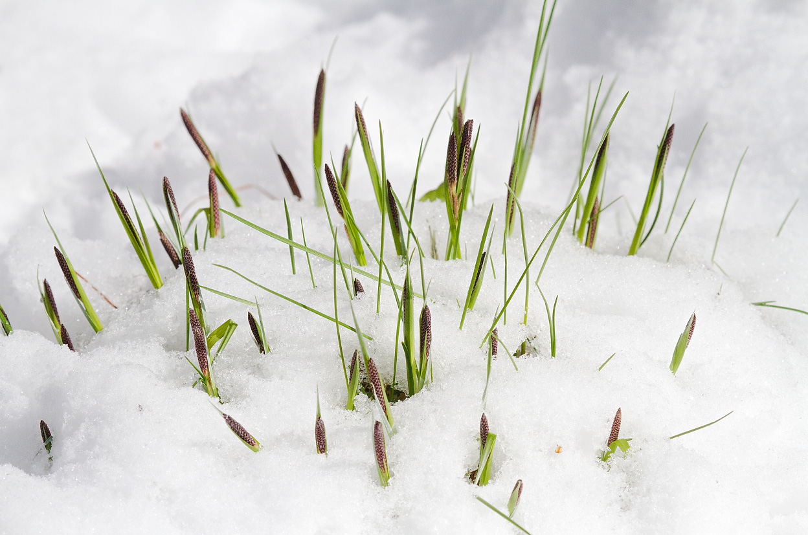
What's the grasp width for the small green sprout at (653, 192)? Tell me briefly.
=> Close to 0.5 cm.
Give the 3D distance separating the small green sprout at (653, 192) and the dark brown spike at (199, 343). Tell me briefly.
=> roughly 16.1 cm
Need the dark brown spike at (199, 343)'s length. Tell me briefly.
=> About 1.9 cm.
the depth at the small green sprout at (653, 192)? Tell me briefly.
=> Close to 21.8 cm.
